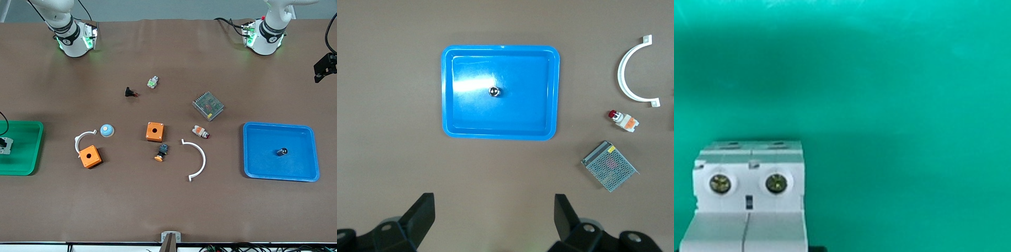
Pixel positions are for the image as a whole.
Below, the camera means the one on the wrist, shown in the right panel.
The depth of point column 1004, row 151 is 0.199 m.
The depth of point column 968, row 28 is 0.186 m.
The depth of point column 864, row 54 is 0.185 m.
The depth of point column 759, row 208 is 0.149 m.
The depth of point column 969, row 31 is 0.187 m.
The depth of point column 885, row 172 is 0.196 m.
